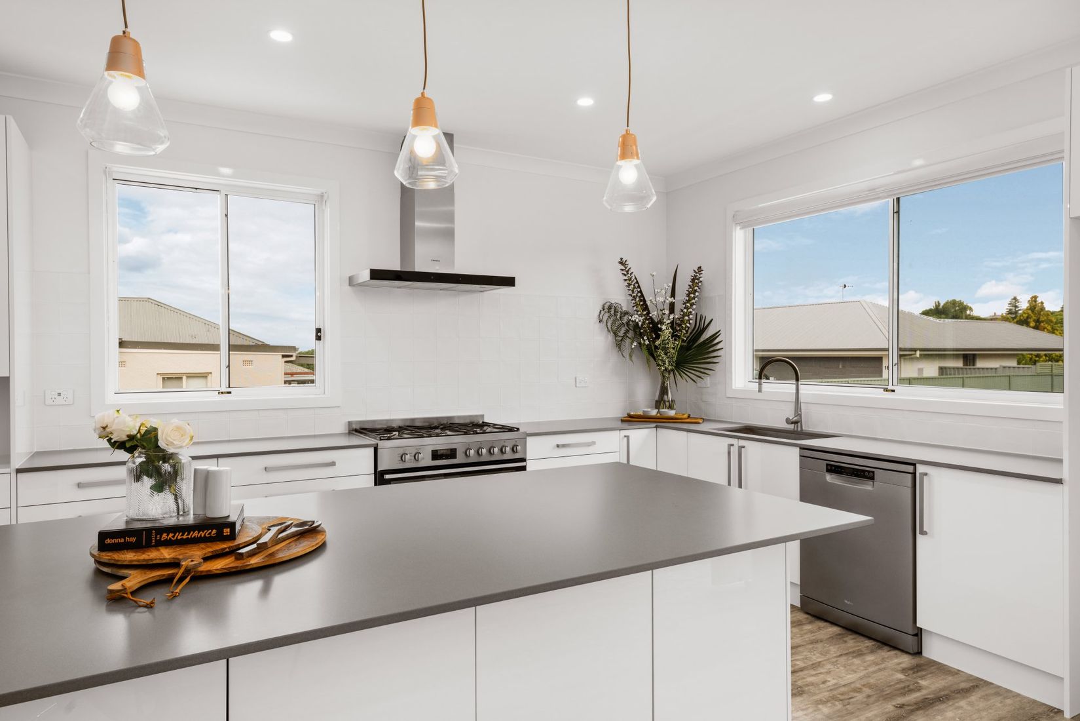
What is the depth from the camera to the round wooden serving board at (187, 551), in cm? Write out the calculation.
Edges: (92, 558), (284, 520)
Actual size across the view ~ 42.3 cm
Size in the image = sqrt((284 - 92)**2 + (558 - 520)**2) = 196 px
Focal length ~ 670 px
Depth = focal length * actual size / size in the image = 670 * 42.3 / 196 = 144.6 cm
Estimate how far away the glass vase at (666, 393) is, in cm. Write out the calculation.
Edges: (664, 373), (664, 412)
Actual size across the view ~ 26.7 cm
Size in the image = 412 - 373 = 39 px
Depth = focal length * actual size / size in the image = 670 * 26.7 / 39 = 458.7 cm
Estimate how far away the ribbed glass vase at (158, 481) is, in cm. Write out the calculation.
Edges: (158, 450), (158, 520)
Actual size across the view ~ 16.1 cm
Size in the image = 520 - 450 = 70 px
Depth = focal length * actual size / size in the image = 670 * 16.1 / 70 = 154.1 cm
